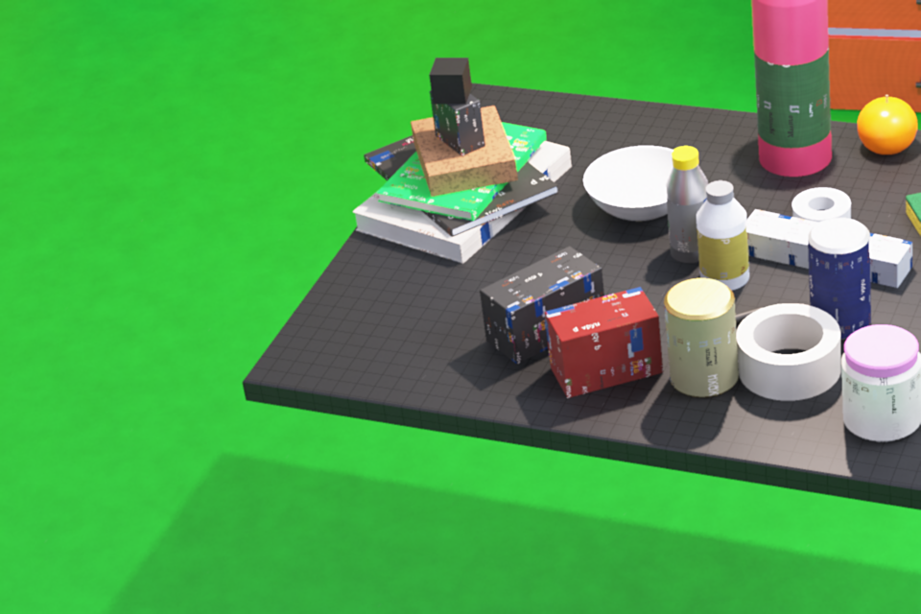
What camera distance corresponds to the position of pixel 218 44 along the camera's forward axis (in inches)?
198.66

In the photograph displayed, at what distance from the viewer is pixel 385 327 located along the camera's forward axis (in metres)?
2.779

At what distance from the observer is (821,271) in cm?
261.5

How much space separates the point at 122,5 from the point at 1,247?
926 mm

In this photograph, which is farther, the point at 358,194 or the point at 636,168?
the point at 358,194

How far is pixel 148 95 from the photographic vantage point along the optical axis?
4.904m

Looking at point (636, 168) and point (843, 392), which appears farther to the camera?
point (636, 168)

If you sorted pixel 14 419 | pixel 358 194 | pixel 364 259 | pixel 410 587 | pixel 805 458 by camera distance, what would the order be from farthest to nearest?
pixel 358 194 → pixel 14 419 → pixel 410 587 → pixel 364 259 → pixel 805 458

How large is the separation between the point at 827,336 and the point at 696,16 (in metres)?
2.406

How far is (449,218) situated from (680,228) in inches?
11.06

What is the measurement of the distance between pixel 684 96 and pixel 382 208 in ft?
6.012

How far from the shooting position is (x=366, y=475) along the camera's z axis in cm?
383.2

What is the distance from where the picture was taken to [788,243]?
2.773 meters

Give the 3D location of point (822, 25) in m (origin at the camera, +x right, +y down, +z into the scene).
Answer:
(0.423, -0.329, 2.840)

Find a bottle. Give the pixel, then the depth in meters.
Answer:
[722, 237], 2.720 meters

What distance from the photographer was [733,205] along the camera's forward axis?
2718 millimetres

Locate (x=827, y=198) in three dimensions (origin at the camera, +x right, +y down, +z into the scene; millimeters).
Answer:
(432, -128, 2862)

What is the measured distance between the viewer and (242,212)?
4.504 m
